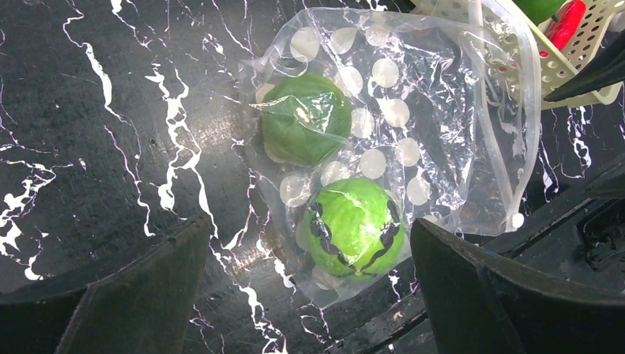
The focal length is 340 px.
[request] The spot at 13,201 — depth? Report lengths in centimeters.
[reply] 23.7
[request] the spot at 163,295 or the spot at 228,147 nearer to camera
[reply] spot at 163,295
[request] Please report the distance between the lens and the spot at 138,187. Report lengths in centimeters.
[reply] 26.4
